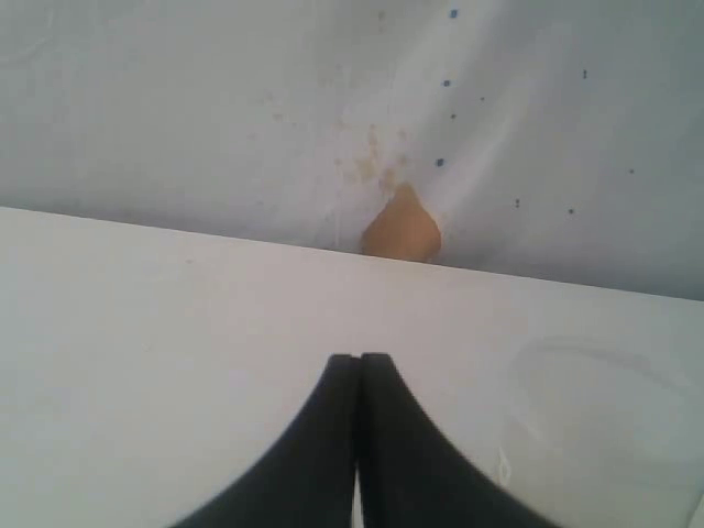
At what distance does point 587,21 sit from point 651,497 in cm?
41.8

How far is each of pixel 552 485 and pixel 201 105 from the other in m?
0.475

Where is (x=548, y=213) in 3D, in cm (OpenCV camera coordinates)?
(23.2, -3.0, 63.6)

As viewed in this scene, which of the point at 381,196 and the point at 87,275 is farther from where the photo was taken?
the point at 381,196

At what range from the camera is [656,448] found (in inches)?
16.64

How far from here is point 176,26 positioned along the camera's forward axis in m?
0.538

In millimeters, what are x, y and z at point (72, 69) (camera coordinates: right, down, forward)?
(-286, -175, 562)

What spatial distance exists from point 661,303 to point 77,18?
69.3cm

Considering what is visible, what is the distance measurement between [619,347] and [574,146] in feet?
0.707

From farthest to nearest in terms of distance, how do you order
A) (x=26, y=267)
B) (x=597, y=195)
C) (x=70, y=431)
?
(x=597, y=195), (x=26, y=267), (x=70, y=431)

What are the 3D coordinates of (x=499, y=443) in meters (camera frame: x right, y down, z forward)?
(0.111, 0.151, 0.404)

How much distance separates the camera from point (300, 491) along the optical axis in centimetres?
6.7

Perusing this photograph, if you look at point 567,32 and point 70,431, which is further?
point 567,32

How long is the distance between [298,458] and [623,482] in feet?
1.309

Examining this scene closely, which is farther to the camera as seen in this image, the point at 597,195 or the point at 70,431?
the point at 597,195

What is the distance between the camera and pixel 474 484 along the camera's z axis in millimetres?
70

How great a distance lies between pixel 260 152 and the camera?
60.2cm

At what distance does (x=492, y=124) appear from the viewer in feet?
1.912

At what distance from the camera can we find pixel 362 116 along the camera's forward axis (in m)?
0.579

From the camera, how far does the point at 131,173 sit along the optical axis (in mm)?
619

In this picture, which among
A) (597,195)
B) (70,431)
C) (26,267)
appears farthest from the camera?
(597,195)

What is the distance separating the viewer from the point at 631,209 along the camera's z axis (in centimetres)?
63.1

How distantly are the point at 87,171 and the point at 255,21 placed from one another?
0.261 metres
